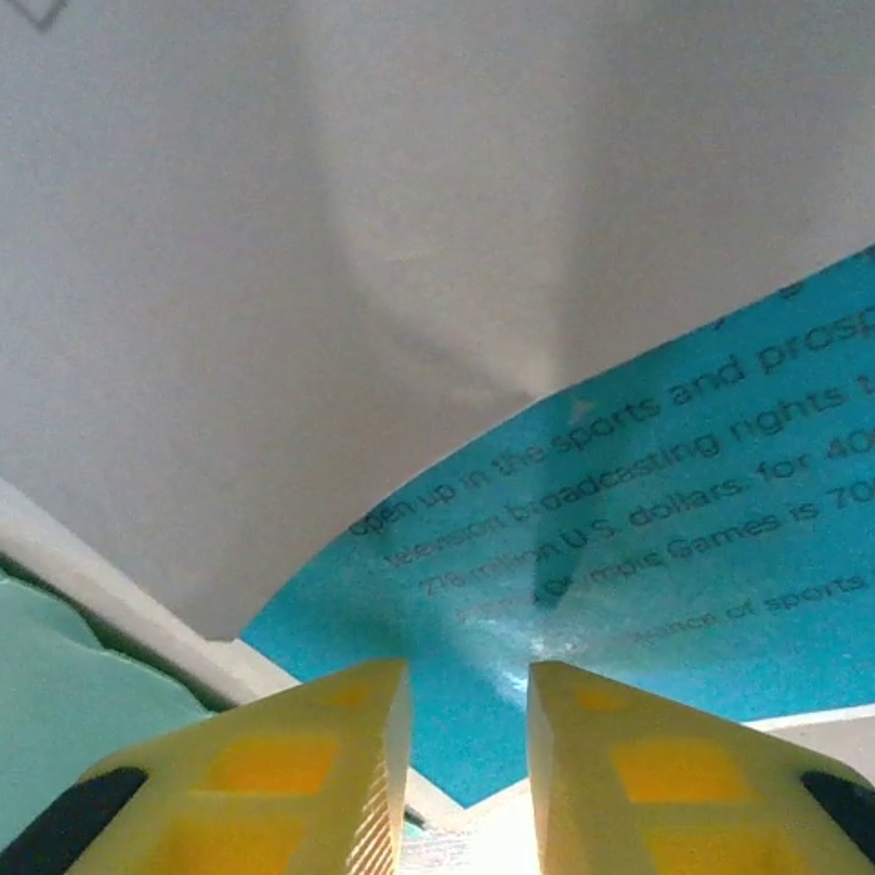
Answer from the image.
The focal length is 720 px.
> Q: how far are the fingertips from the blue sheet at (828, 474)? A rough figure will do.
Roughly 53 mm.
> Could you work out how far sideways the hand needs to shift to line up with the curling white sheet at (245, 274)? A rough figure will do.
18 mm left.
> Does the robot need to move its hand up or down, as its camera sees things, to point at the curling white sheet at (245, 274)?
Up.
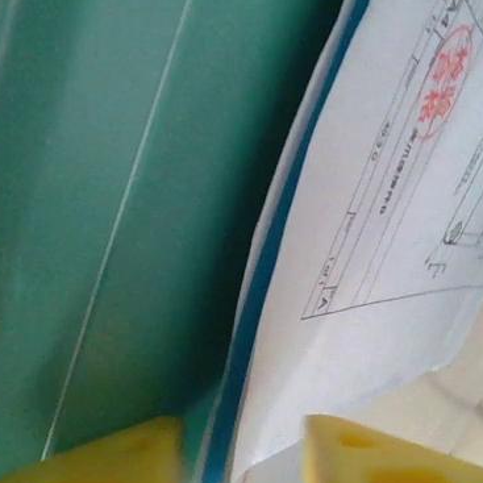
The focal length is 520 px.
> Q: how far are the fingertips from the like red stamp at (444, 80)? A rough figure will do.
Roughly 90 mm.
> Could you work out how far sideways the hand needs to shift to line up with the sheet at (406, 263)? A rough figure will do.
50 mm right.
